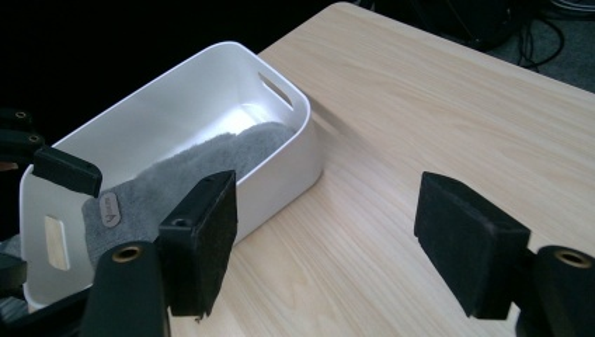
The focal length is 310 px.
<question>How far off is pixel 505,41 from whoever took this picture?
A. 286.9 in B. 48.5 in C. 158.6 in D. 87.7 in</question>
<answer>B. 48.5 in</answer>
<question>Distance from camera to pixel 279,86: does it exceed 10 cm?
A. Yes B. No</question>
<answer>A. Yes</answer>
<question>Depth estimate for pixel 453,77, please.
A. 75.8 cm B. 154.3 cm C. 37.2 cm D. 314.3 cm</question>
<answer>C. 37.2 cm</answer>
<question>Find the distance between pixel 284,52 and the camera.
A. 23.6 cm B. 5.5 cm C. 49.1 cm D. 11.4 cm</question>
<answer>C. 49.1 cm</answer>
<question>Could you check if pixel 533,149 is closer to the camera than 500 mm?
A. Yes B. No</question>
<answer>A. Yes</answer>
